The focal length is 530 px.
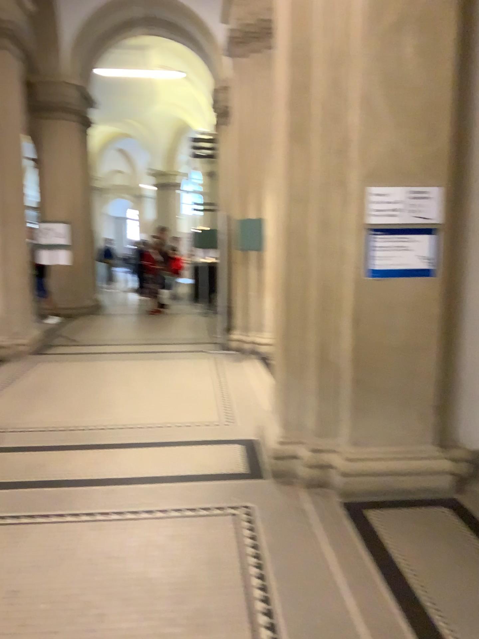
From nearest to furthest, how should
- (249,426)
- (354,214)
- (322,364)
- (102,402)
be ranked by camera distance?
(354,214) < (322,364) < (249,426) < (102,402)

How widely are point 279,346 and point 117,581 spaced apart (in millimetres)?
1692

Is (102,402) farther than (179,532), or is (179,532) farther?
(102,402)

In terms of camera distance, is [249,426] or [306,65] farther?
[249,426]

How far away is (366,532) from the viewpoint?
2.79 m

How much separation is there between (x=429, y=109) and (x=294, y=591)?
2573mm

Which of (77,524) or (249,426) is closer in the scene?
(77,524)

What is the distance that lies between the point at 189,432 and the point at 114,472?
0.89 meters

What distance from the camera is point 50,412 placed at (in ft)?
15.1

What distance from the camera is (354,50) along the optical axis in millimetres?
2949

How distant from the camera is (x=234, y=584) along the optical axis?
7.75 ft

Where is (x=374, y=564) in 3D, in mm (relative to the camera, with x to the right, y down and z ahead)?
(630, 1160, 2504)

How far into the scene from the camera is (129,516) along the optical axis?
2943 millimetres

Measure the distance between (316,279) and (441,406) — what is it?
112cm

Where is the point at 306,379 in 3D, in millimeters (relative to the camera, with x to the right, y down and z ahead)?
(420, 391, 3363)

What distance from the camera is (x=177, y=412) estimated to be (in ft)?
15.3

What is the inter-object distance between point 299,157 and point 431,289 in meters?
1.12

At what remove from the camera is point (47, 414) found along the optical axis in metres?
4.55

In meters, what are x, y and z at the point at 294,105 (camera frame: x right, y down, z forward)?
(0.32, -1.28, 3.20)

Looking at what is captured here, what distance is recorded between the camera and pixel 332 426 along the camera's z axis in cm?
330

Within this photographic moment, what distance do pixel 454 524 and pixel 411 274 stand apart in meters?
1.39

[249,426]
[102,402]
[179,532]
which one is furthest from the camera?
[102,402]

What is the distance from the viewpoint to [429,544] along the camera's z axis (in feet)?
8.75
